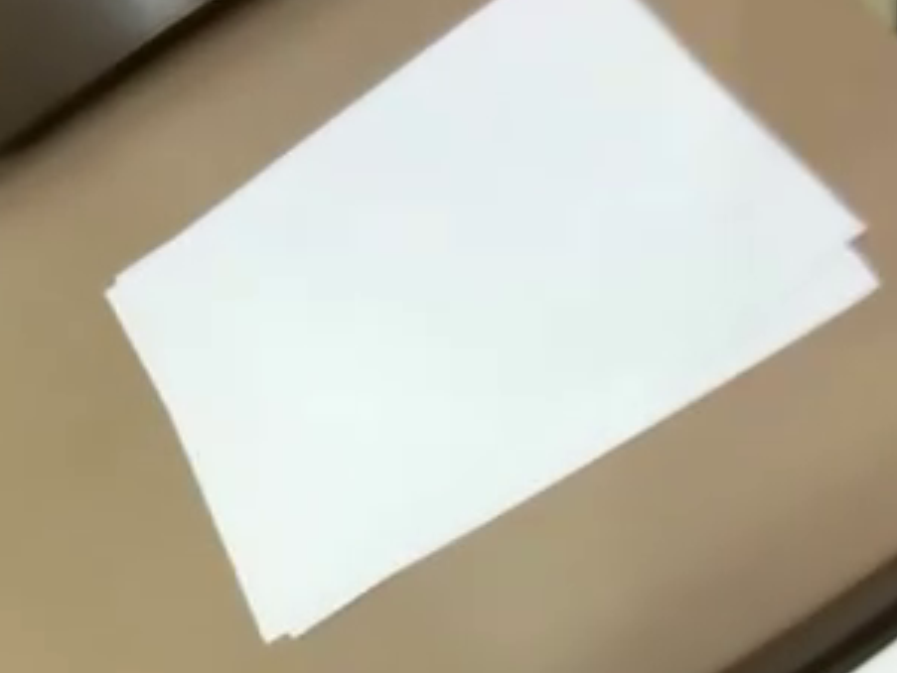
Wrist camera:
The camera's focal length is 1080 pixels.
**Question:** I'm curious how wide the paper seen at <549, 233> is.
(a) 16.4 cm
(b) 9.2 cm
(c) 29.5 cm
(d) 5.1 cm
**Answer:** c

